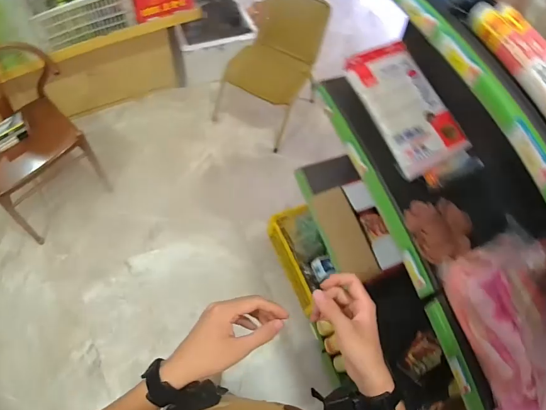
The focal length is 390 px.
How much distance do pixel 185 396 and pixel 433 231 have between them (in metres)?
0.58

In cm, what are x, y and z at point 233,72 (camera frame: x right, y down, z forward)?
(-17.5, -61.8, 173.0)

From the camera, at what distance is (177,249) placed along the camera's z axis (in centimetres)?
163.6

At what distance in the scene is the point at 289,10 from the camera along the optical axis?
1.59 metres

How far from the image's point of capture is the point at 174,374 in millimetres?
403

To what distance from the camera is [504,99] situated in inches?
16.93

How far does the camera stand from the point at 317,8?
5.340 ft

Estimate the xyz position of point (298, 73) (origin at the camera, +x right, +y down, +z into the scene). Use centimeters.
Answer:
(13.0, -60.6, 173.7)

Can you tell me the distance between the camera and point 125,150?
1.77 metres

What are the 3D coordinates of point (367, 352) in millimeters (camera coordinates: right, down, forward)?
(119, 181, 441)

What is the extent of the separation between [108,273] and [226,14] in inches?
61.85

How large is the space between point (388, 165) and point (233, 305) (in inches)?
22.14

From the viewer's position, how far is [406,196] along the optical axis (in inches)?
31.61

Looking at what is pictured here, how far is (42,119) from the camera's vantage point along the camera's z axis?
1476 mm

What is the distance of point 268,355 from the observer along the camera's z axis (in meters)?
1.53

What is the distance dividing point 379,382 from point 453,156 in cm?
57.1
